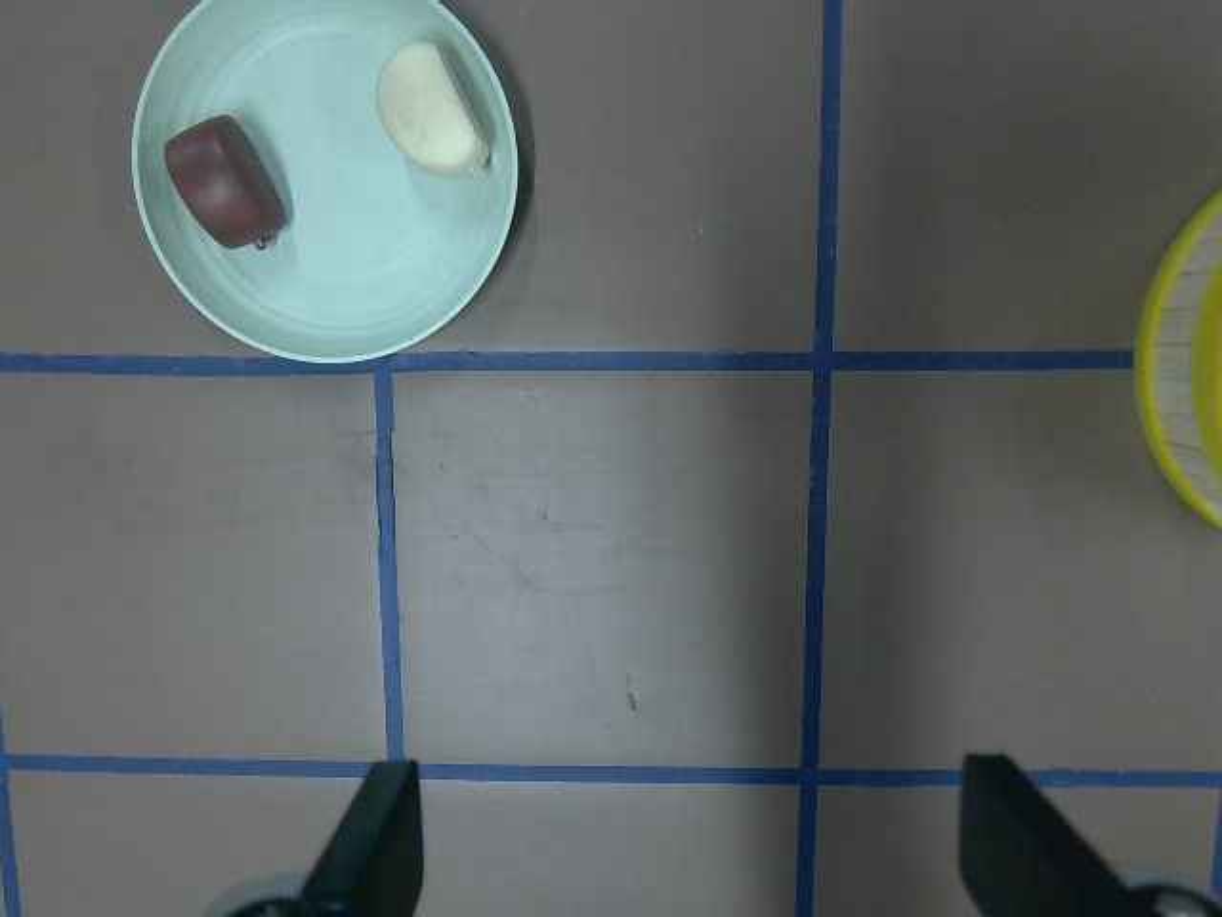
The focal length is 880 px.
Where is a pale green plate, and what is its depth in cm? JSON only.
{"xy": [388, 247], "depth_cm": 47.5}
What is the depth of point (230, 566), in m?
0.505
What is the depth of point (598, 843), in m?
0.519
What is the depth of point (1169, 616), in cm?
48.9
